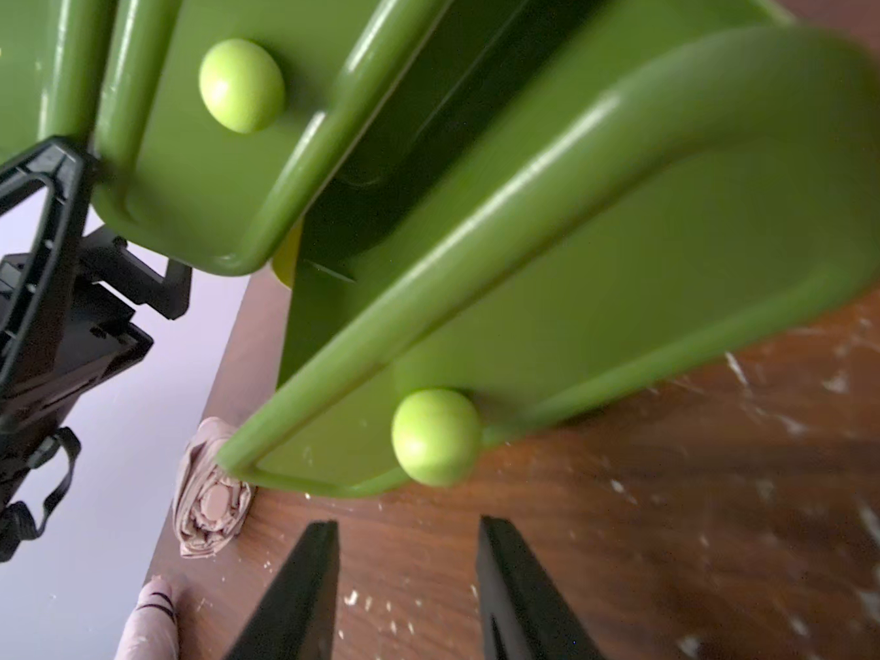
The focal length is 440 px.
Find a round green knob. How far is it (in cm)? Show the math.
Pixel: (240, 74)
Endpoints: (207, 108), (275, 62)
Size in the image = √((275 - 207)² + (108 - 62)²) = 82 px
Physical size ≈ 2.4 cm
Depth = focal length · physical size / size in the image = 440 · 2.4 / 82 = 12.9 cm
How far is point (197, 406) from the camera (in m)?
0.693
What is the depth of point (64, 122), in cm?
15.0
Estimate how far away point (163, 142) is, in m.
0.155
